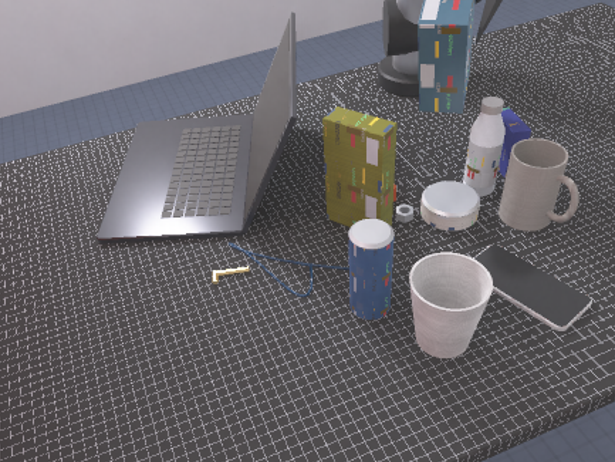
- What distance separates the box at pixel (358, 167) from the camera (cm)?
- 82 centimetres
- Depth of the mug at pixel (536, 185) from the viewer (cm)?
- 82 centimetres
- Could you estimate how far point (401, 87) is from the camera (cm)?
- 118 centimetres
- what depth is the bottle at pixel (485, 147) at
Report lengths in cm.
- 88 centimetres
